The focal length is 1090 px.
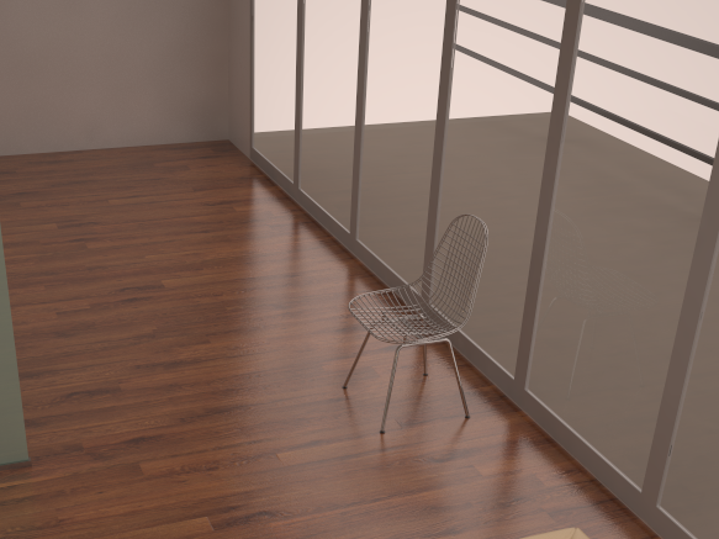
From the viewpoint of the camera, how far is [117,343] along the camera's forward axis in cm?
565

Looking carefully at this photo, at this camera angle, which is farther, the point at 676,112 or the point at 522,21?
the point at 522,21

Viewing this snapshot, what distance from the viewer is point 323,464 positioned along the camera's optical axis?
4.67m

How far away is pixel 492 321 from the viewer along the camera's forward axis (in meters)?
5.38

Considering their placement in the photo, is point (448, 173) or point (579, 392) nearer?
point (579, 392)

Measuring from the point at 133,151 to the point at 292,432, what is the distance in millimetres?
4452

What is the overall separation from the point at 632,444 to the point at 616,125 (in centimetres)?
127

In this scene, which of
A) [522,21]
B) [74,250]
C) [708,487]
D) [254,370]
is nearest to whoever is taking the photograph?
[708,487]

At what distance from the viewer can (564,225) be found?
15.5ft

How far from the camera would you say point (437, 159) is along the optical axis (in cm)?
574

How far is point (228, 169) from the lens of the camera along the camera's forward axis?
845 centimetres

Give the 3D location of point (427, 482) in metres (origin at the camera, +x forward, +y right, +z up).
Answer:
(4.58, 0.29, -0.91)

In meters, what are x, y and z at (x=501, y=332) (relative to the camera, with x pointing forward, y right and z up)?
(5.31, 0.69, -0.31)

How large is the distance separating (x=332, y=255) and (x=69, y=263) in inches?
63.4

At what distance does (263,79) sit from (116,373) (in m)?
3.42

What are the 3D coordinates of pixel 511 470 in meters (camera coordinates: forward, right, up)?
(4.70, 0.66, -0.88)

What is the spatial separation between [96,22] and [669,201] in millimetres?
5569

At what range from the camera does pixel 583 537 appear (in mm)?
2938

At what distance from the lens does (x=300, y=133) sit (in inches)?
298

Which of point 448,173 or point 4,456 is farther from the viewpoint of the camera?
point 448,173

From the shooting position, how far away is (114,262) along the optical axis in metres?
6.65

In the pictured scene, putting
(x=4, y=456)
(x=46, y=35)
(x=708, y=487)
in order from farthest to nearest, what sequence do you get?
(x=46, y=35) → (x=4, y=456) → (x=708, y=487)

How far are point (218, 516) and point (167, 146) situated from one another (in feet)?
16.9
